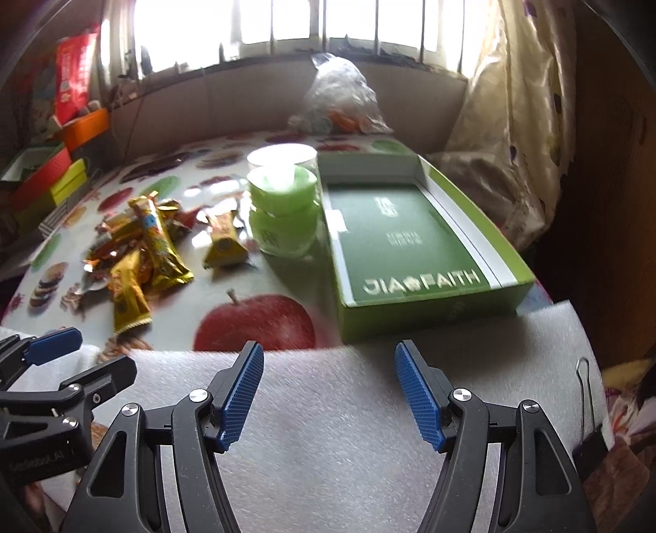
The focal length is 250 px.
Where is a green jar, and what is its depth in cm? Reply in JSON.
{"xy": [285, 210], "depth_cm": 17.3}
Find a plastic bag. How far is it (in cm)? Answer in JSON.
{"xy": [340, 102], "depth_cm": 44.7}
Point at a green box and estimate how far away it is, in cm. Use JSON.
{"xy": [420, 258], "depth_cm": 20.4}
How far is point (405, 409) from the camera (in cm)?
11.7
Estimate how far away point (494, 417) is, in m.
0.061
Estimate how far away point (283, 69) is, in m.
0.486
